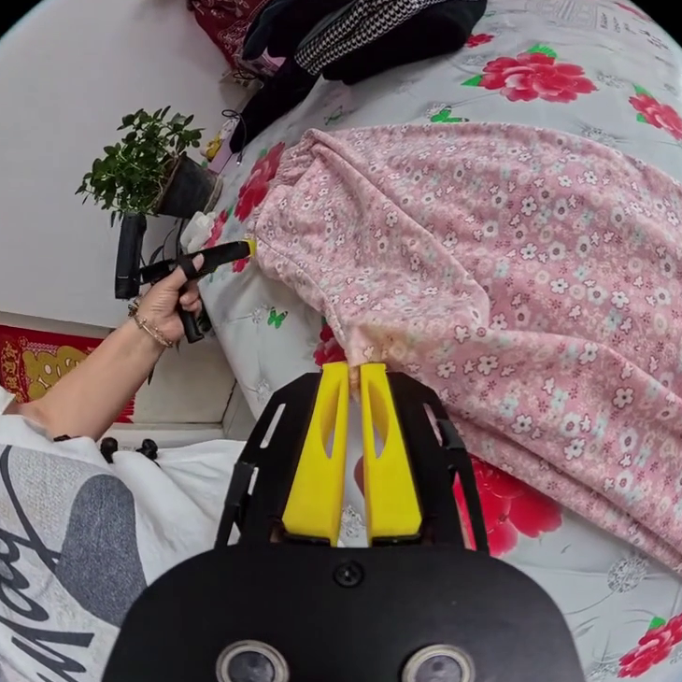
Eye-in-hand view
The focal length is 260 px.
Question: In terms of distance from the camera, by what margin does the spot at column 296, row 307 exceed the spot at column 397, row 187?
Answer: roughly 9.6 centimeters

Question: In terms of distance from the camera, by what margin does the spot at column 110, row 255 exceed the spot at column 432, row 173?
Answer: roughly 67.6 centimeters

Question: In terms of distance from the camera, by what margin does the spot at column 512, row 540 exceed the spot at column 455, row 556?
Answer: roughly 7.5 centimeters

